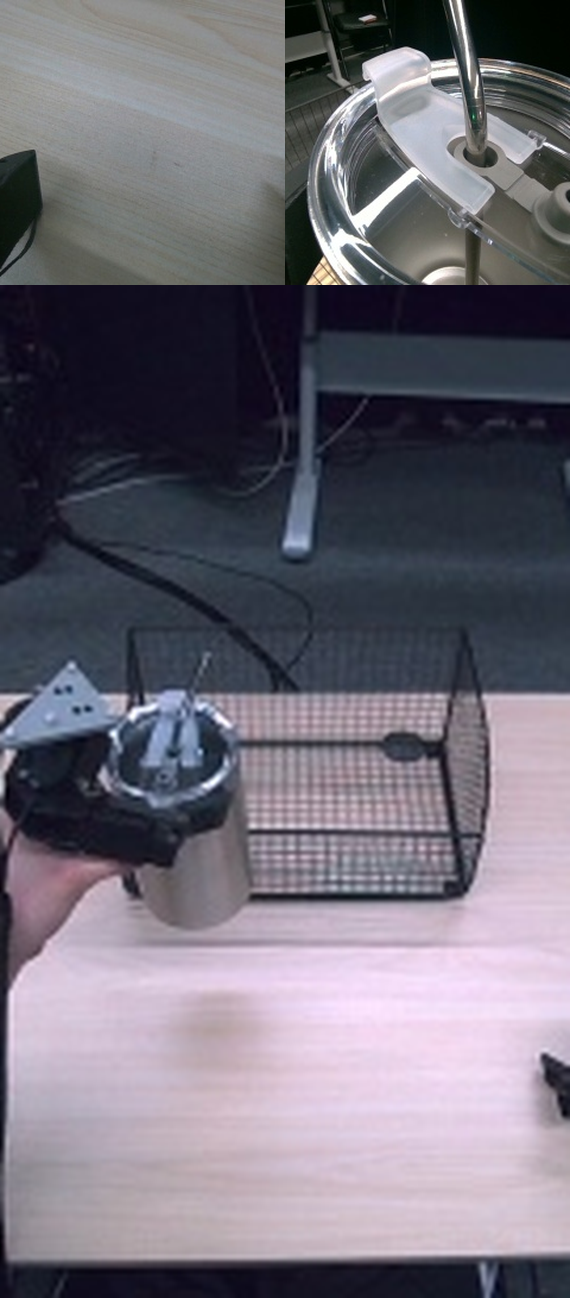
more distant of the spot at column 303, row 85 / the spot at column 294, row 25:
The spot at column 303, row 85
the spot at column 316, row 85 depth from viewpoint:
2.0m
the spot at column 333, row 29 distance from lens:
1.9m
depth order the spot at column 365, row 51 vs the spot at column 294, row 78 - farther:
The spot at column 365, row 51
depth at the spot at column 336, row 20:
1.9m
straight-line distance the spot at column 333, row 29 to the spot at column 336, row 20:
0.1m
